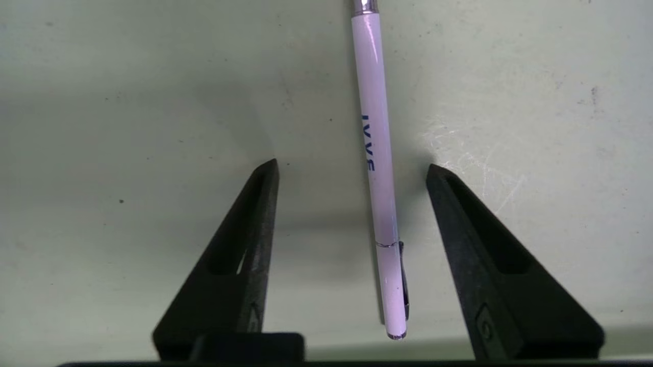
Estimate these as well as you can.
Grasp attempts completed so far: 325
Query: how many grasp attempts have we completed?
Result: We've completed 325 grasp attempts.
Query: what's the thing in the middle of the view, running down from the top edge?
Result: It's a pale pink pen.
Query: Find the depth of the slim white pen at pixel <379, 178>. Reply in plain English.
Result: 11.4 cm from the camera.
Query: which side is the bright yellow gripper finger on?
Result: None are yellow, they're black
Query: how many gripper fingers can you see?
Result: Two
